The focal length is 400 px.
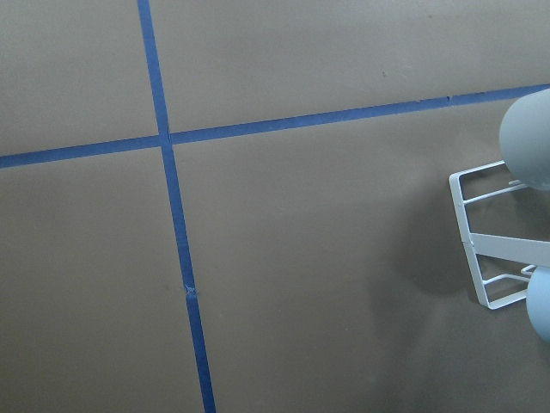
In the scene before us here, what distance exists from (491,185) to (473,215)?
34 millimetres

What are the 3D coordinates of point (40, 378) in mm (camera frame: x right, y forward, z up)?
(-199, 337, -144)

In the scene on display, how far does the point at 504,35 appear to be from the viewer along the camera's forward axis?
386mm

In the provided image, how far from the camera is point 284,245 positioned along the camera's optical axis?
0.362 metres

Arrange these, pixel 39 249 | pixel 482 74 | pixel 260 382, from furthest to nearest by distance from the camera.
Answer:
pixel 482 74, pixel 260 382, pixel 39 249

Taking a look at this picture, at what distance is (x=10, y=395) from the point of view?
1.097 ft

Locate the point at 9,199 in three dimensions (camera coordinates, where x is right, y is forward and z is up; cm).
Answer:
(-22.2, 33.4, 0.8)

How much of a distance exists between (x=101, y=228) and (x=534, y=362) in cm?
43.1

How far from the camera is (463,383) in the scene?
1.262ft

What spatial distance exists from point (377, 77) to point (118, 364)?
0.346m

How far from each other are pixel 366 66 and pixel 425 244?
176mm

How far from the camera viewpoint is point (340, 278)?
1.211 ft

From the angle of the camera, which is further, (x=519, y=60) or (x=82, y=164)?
(x=519, y=60)

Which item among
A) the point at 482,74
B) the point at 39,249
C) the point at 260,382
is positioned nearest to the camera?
the point at 39,249

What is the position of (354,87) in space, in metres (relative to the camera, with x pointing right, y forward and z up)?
(0.073, 0.369, 0.112)

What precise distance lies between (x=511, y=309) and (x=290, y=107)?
11.44 inches

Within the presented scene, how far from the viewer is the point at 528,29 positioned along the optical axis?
38.9 cm

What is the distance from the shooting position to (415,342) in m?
0.378

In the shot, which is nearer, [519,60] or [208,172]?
[208,172]

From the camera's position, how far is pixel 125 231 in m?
0.345

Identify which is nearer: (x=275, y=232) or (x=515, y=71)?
(x=275, y=232)

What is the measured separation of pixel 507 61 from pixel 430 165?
0.130m

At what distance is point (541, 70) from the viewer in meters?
0.391
